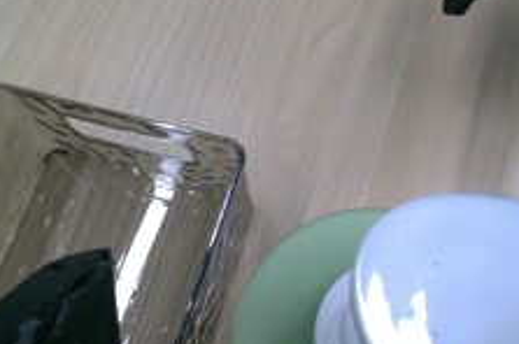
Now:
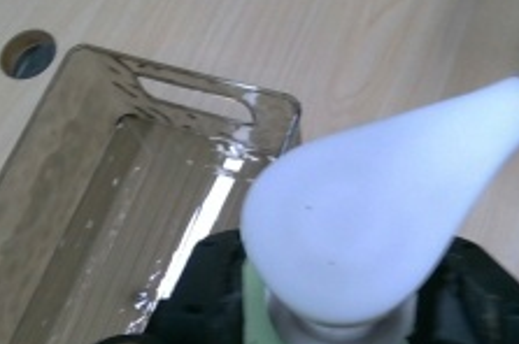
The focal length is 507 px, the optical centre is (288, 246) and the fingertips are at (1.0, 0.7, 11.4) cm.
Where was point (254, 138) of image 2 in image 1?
[196, 175]
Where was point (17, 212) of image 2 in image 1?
out of view
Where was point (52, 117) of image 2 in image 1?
out of view
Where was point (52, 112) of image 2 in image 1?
out of view
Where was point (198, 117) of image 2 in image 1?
[134, 154]
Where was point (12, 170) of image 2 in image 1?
out of view
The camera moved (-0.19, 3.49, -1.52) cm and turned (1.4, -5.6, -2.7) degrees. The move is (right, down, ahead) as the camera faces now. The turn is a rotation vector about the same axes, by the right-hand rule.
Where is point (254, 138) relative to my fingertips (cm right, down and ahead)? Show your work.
Match in image 1: (196, 175)
Lens distortion: small
Corrected for the turn = (196, 175) rotated by (-1.4, 5.6, 2.7) degrees = (250, 185)
Parallax in y = 185 - 138 = 47 px
Pixels from centre = 185 - 246 = -61 px
Depth = (focal length * move down - pixels from centre * move ahead) / parallax = (507 * 3.49 - (-61) * (-1.52)) / 47 = (1769.43 - 92.72) / 47 = 1676.71 / 47 = 35.7 cm
Right of the camera = (x - centre x) * depth / focal length = (254 - 288) * 35.7 / 507 = -2.4 cm
Down from the camera = (y - centre y) * depth / focal length = (138 - 246) * 35.7 / 507 = -7.6 cm
Offset = (right, down, depth) - fingertips = (-2.4, -7.6, 35.7) - (1.0, 0.7, 11.4) = (-3.4, -8.3, 24.3) cm
Between the fingers? no
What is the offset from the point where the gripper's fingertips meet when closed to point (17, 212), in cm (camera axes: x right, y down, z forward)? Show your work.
Match in image 1: out of view, so can't triangulate
Depth by eye ~ 31.3 cm
Right of the camera ~ -16.9 cm
Down from the camera ~ -2.1 cm
Offset = (right, down, depth) - fingertips = (-16.9, -2.1, 31.3) - (1.0, 0.7, 11.4) = (-17.9, -2.8, 19.9) cm
Between the fingers? no
